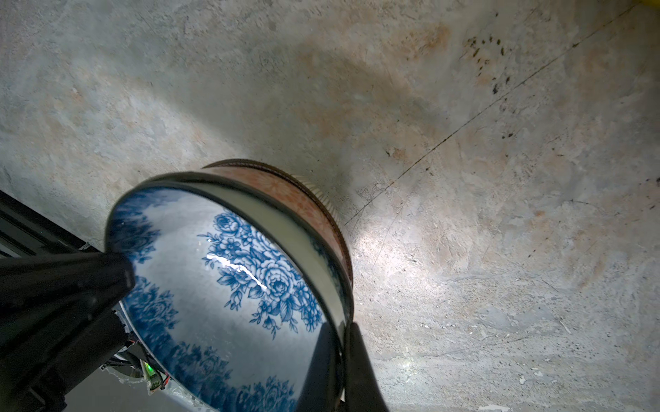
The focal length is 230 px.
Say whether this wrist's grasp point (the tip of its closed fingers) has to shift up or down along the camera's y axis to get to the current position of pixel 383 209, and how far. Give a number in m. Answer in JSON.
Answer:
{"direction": "up", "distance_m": 0.046}

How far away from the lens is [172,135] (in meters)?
0.185

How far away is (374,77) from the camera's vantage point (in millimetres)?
143

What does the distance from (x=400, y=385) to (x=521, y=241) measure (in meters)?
0.153

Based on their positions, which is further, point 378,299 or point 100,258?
point 378,299

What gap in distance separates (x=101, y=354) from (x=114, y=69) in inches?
9.46

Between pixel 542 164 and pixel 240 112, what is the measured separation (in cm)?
19.7

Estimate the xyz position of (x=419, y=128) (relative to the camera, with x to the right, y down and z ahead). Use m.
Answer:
(0.050, -0.044, 0.145)

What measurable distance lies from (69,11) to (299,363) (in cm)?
28.5

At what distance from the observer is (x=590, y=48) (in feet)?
0.388

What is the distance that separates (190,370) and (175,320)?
0.026 meters

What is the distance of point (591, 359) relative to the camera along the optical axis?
6.40 inches

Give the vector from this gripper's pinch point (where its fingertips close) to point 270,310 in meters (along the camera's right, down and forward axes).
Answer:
(-0.041, 0.012, 0.049)

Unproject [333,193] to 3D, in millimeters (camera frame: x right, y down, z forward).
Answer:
(-4, -7, 169)

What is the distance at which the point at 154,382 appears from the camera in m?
0.253

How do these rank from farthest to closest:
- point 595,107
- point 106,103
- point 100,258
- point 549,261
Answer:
point 106,103
point 549,261
point 595,107
point 100,258

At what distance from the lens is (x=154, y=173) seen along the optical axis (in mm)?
199

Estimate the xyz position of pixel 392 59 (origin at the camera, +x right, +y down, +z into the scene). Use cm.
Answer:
(3.2, -8.0, 13.8)

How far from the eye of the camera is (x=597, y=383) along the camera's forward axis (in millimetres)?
166

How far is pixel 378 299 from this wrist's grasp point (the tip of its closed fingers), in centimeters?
10.0

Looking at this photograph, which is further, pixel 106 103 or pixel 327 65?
pixel 106 103

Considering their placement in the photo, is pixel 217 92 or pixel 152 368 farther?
pixel 152 368

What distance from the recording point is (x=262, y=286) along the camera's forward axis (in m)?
0.145

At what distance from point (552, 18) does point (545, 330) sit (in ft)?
0.599

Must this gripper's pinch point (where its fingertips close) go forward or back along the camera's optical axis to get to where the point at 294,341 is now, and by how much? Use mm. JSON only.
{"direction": "forward", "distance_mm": 38}

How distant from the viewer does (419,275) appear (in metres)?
0.173

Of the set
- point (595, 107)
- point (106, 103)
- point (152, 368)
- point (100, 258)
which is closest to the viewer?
point (100, 258)
